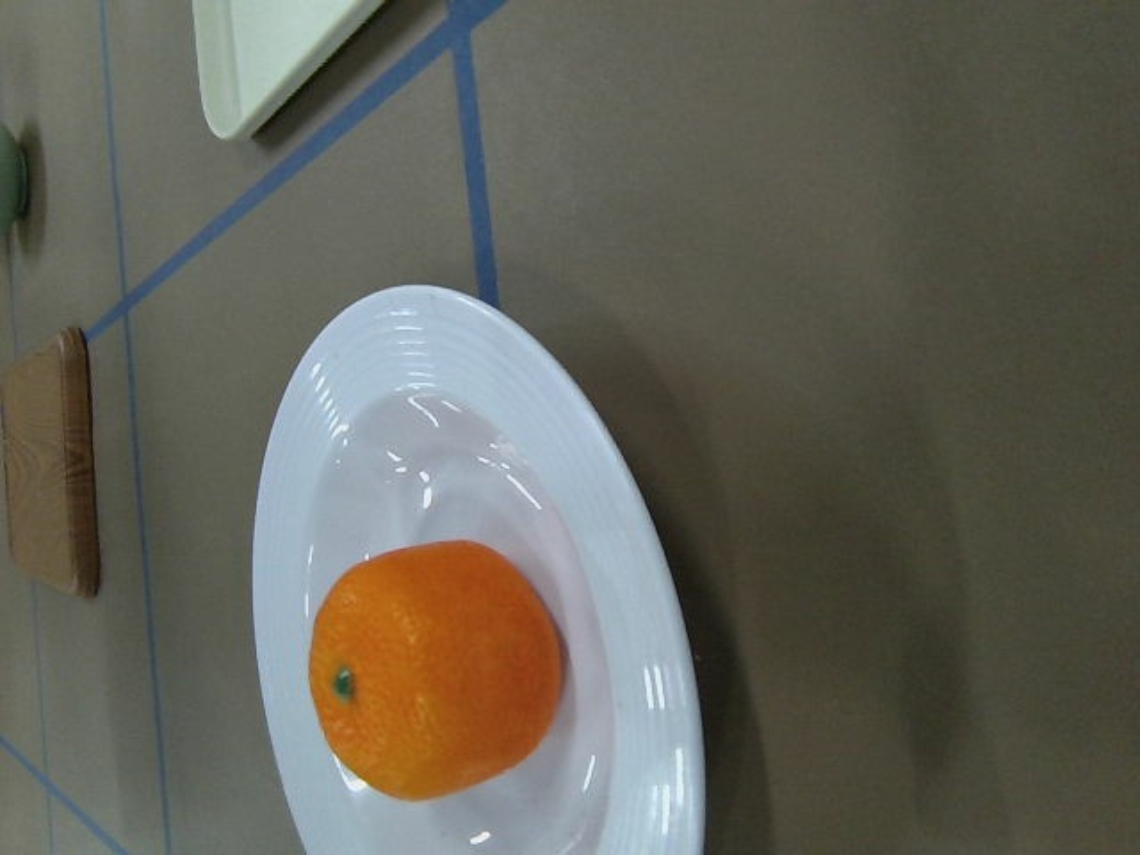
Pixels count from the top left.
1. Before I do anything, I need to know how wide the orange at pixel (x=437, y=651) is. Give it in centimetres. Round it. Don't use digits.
Seven centimetres.
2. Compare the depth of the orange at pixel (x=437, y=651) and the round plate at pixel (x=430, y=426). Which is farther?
The round plate.
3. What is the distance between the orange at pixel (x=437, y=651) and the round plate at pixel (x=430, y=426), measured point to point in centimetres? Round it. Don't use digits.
Eight centimetres.
